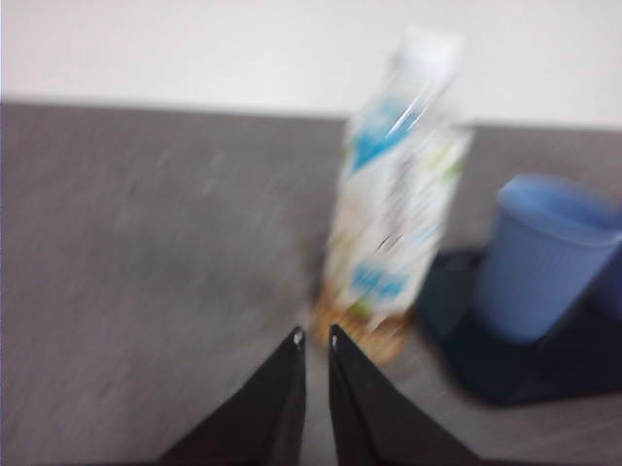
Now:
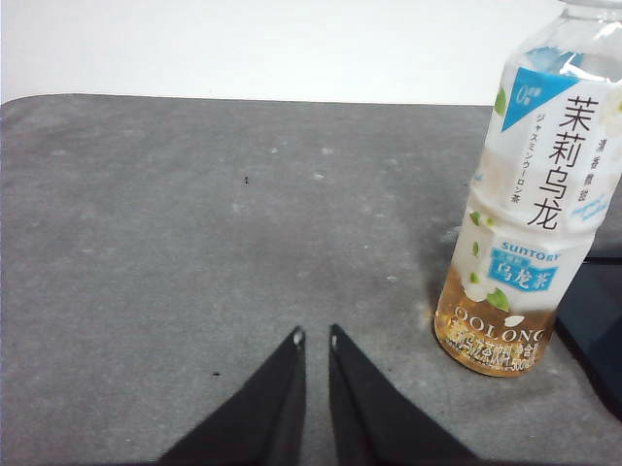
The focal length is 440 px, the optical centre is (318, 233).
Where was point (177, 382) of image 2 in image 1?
[66, 401]
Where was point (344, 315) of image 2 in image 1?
[234, 321]
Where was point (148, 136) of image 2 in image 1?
[20, 140]
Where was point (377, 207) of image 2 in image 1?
[266, 217]
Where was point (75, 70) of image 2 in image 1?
out of view
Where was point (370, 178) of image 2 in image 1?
[260, 187]
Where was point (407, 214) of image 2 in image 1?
[293, 223]
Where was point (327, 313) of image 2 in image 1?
[217, 321]
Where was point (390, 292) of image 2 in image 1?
[276, 299]
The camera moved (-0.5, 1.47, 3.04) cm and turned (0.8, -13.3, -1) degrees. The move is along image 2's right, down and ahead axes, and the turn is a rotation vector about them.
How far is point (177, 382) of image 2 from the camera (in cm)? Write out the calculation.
Match in image 1: (66, 401)
Lens distortion: small
With the camera's turn undone = (66, 401) rotated by (-0.8, 13.3, 1) degrees = (184, 388)
Parallax in x = 184 - 177 = 7 px, too small to triangulate
Depth by eye: about 24.9 cm
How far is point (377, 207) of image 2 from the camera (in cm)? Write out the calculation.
Match in image 1: (266, 217)
Lens distortion: small
With the camera's turn undone = (266, 217) rotated by (-0.8, 13.3, 1) degrees = (369, 223)
Parallax in y = 223 - 207 = 16 px
Pixels from centre = 223 - 233 = -10 px
Depth = (focal length * move down - pixels from centre * move ahead) / parallax = (440 * 1.47 - (-10) * 3.04) / 16 = (646.8 - (-30.4)) / 16 = 677.2 / 16 = 42.3 cm
